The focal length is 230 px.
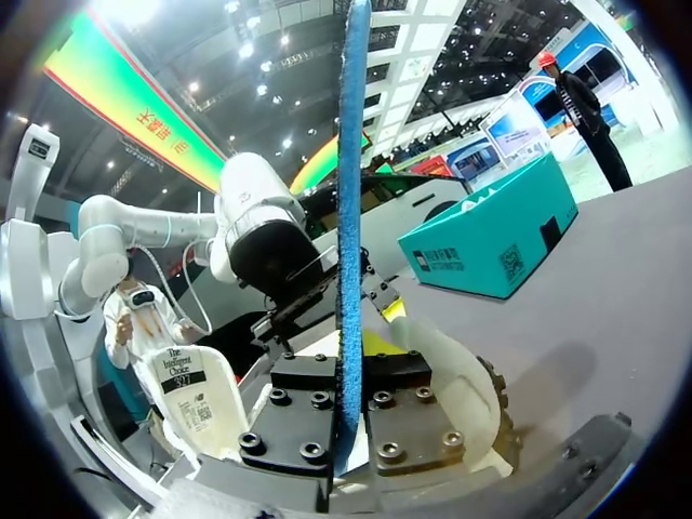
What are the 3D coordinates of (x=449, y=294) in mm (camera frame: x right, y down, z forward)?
(196, 91, 421)

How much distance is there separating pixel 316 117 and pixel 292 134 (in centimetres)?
89.0

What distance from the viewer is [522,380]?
0.128m

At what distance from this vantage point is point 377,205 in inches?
103.77

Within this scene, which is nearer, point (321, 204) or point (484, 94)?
point (321, 204)

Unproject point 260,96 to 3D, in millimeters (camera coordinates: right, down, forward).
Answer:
(-2279, -3821, 4507)

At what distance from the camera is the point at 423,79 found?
5.570m

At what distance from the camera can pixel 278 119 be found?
5.475 meters

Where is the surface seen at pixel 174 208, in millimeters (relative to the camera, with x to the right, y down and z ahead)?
(-5319, -1234, 5354)

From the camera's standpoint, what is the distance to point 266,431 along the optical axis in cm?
4.8

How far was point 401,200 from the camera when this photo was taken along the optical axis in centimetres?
265.7

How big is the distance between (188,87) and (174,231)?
214.76 inches

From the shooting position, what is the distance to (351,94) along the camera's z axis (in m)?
0.068

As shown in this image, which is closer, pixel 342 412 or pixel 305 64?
pixel 342 412

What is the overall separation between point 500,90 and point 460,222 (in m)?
9.515

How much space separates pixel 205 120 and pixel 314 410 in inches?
253.45

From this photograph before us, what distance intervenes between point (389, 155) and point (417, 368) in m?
7.794

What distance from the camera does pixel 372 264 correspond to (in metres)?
2.582

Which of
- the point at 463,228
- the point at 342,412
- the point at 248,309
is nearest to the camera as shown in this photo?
the point at 342,412

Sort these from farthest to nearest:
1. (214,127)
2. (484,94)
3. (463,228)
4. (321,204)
(484,94) → (214,127) → (321,204) → (463,228)

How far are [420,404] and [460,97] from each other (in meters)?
9.449

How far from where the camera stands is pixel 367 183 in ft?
8.842

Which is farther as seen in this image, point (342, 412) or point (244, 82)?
point (244, 82)
